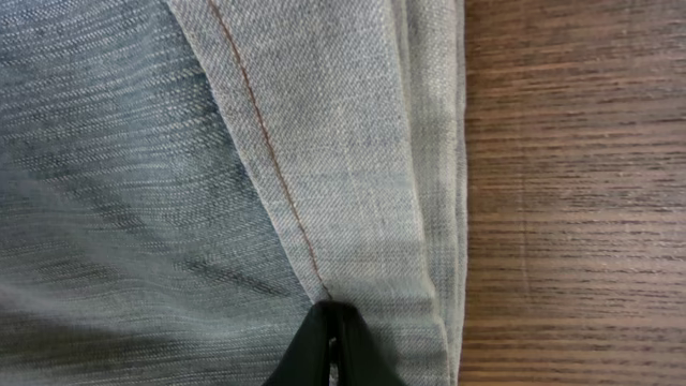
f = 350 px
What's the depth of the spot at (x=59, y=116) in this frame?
The depth is 92 millimetres.
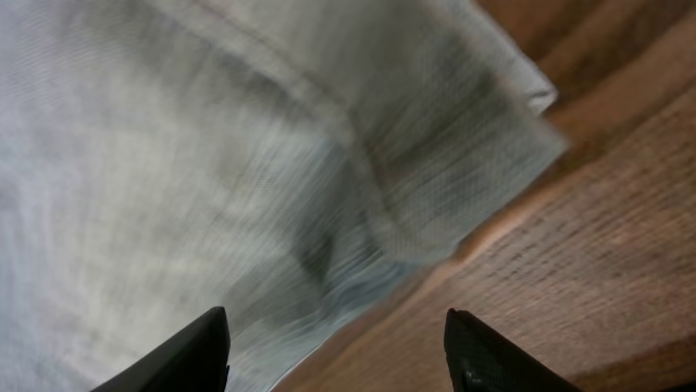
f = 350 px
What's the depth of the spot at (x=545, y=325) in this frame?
The depth is 109 millimetres.
